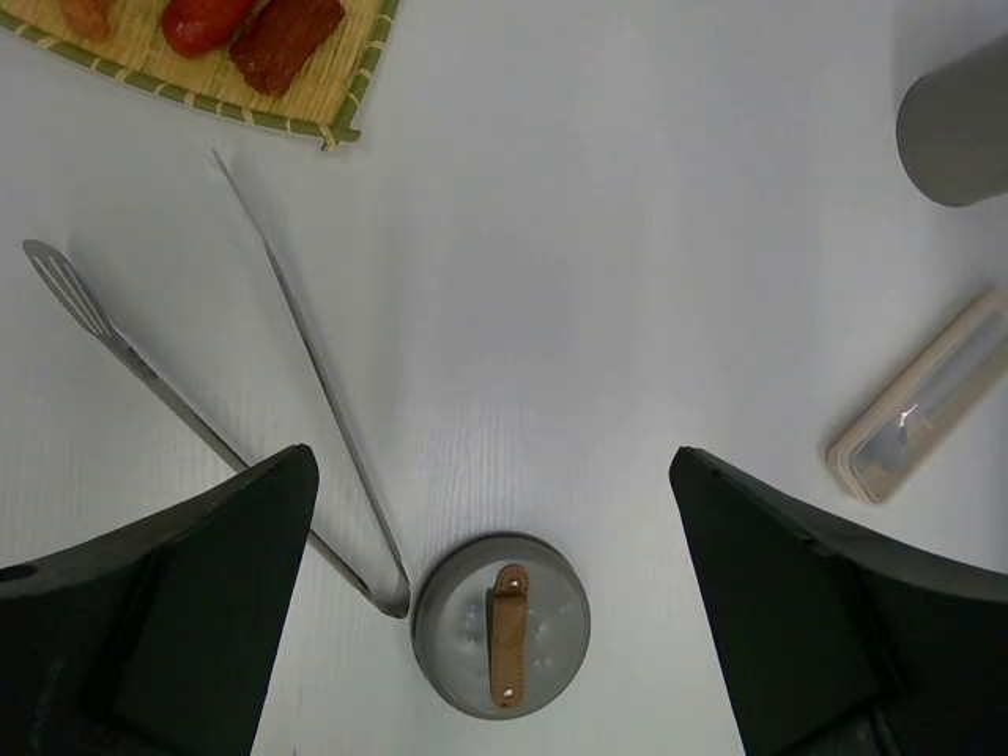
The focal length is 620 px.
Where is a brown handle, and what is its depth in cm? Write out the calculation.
Location: (512, 581)
Endpoints: (505, 708), (511, 566)
Size in pixels = sqrt((511 - 505)**2 + (708 - 566)**2) = 142 px
Actual size ~ 8.3 cm
Distance = focal length * actual size / size in pixels = 620 * 8.3 / 142 = 36.2 cm
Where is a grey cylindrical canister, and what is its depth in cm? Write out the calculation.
Location: (953, 114)
Endpoints: (952, 63), (952, 205)
Size in pixels = 205 - 63 = 142 px
Actual size ~ 9.8 cm
Distance = focal length * actual size / size in pixels = 620 * 9.8 / 142 = 42.8 cm
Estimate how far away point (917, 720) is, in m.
0.067
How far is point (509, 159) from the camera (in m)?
0.383
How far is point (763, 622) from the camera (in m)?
0.102
